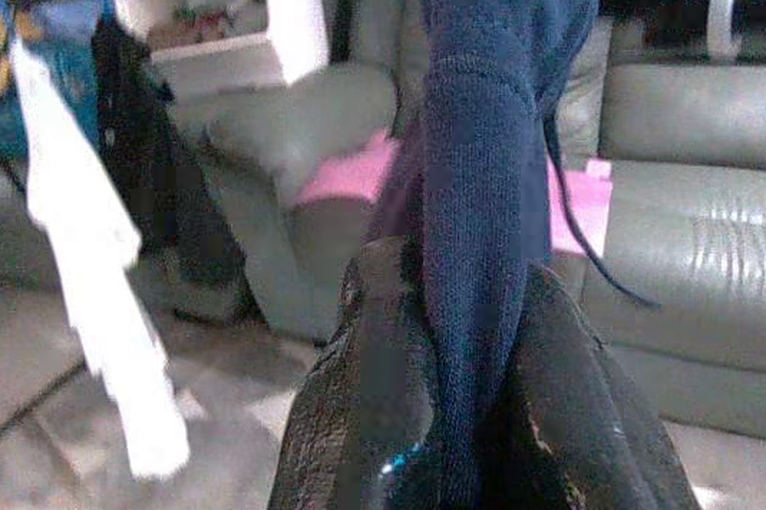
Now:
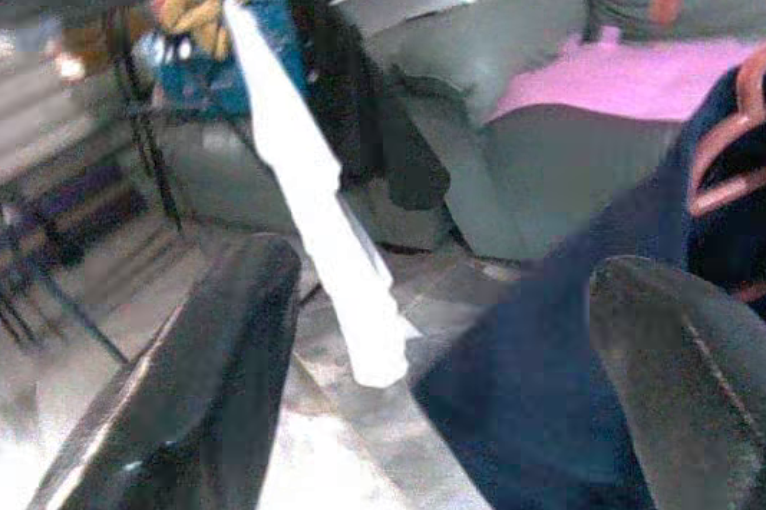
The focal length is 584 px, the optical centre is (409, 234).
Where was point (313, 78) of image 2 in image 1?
[110, 136]
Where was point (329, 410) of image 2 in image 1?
[87, 503]
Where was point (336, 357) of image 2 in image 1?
[105, 439]
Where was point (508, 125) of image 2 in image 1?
[314, 208]
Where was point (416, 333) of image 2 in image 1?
[200, 411]
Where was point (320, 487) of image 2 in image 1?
out of view
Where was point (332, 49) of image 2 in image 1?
[134, 111]
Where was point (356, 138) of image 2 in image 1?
[150, 203]
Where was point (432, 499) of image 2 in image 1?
out of view
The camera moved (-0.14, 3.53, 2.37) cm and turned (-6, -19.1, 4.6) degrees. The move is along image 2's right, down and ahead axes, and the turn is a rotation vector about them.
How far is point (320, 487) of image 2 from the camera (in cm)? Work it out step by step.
Match in image 1: out of view, so can't triangulate
Estimated depth ≈ 103.5 cm
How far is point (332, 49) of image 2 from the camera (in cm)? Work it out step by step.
Match in image 1: (134, 111)
Lens distortion: small
With the camera's turn undone = (134, 111) rotated by (6, 19.1, -4.6) degrees = (332, 74)
Disparity in y = 74 - 49 = 25 px
Pixels from centre = 74 - 234 = -160 px
Depth = (focal length · move down - pixels from centre · move ahead) / disparity = (584 · 3.53 - (-160) · 2.37) / 25 = (2061.52 - (-379.2)) / 25 = 2440.72 / 25 = 97.6 cm
